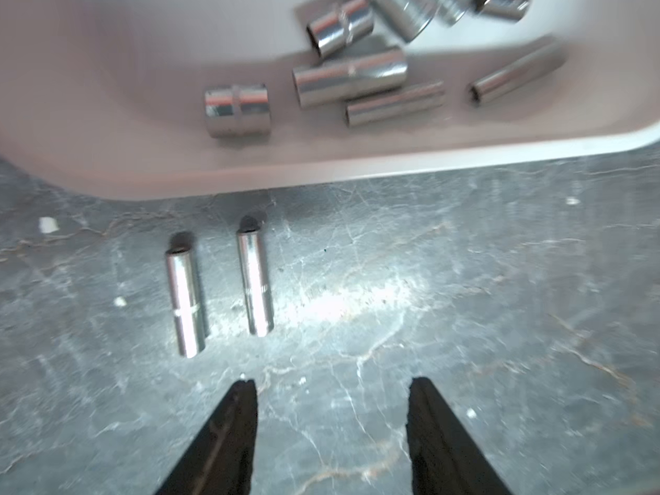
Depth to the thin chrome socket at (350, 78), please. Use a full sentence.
The distance from the camera to the thin chrome socket at (350, 78) is 5.8 inches.
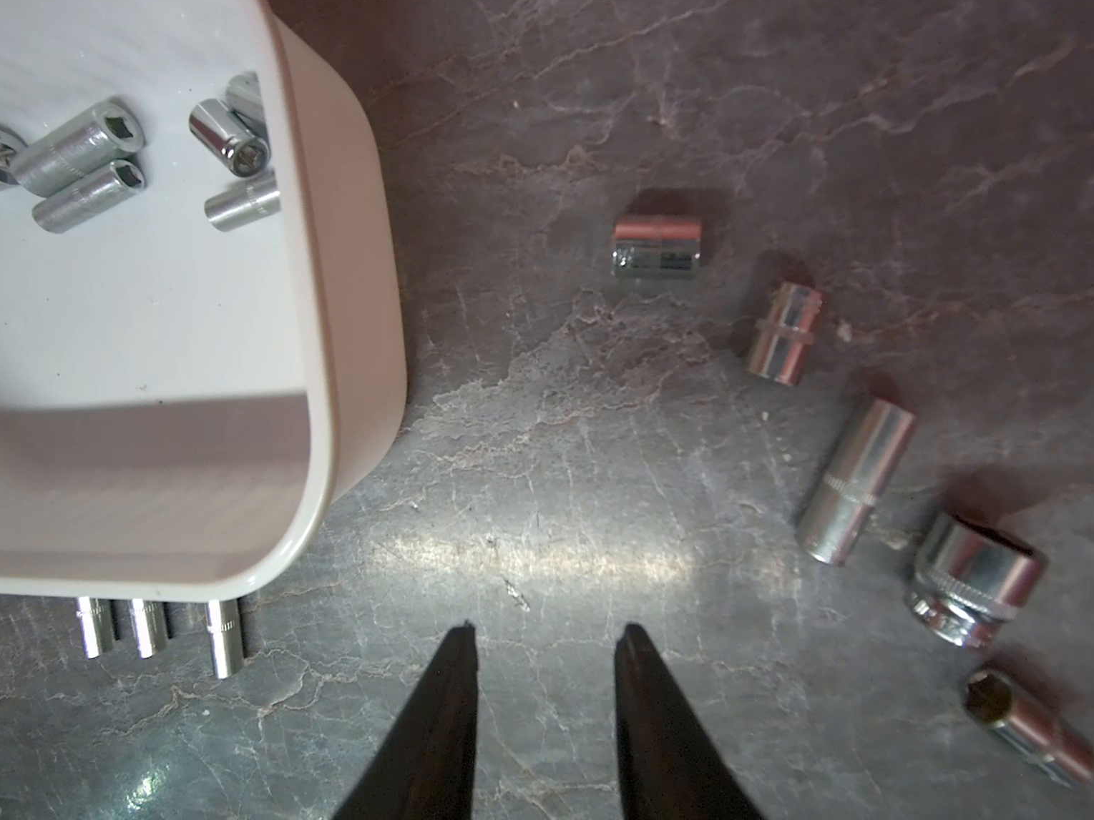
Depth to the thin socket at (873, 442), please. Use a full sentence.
The distance from the camera to the thin socket at (873, 442) is 5.4 inches.
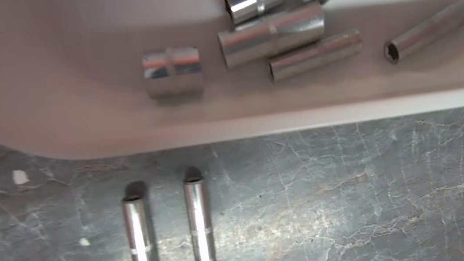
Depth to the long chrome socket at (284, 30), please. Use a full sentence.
The distance from the camera to the long chrome socket at (284, 30) is 5.2 inches.
